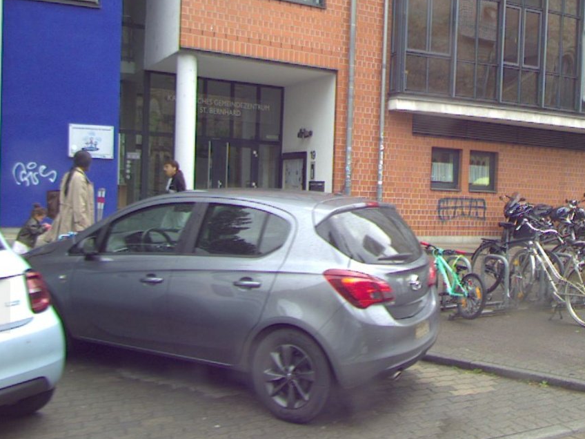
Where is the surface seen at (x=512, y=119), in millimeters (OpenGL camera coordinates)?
(5892, 2560, -17772)

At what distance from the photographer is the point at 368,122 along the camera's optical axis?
15825 millimetres

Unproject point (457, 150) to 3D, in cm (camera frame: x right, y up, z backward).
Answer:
(423, 171, -1707)

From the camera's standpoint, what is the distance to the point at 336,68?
15.3 meters

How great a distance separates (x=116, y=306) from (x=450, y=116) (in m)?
13.2

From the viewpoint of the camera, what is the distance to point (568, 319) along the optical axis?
754 cm

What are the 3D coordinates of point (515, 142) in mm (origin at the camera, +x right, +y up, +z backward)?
(6041, 2001, -17965)

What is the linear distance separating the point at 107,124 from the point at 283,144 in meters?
5.33

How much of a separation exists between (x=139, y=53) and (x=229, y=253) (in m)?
12.4

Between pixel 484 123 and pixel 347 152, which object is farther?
pixel 484 123

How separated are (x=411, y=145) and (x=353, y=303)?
12.5 meters

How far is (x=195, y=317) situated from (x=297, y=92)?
12548 millimetres

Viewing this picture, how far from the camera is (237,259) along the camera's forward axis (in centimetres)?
475

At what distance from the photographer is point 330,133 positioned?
15.4 metres

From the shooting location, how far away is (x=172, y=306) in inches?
198

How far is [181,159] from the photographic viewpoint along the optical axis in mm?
14008

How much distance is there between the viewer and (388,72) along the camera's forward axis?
15738mm

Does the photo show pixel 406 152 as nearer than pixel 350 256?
No

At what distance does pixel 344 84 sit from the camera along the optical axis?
15.4m

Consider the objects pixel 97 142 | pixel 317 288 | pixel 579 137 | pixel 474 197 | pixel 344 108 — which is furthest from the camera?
pixel 579 137

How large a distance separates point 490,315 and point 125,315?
166 inches

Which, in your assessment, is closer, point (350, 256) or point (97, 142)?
point (350, 256)

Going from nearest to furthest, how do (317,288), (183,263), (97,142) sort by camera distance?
(317,288) < (183,263) < (97,142)
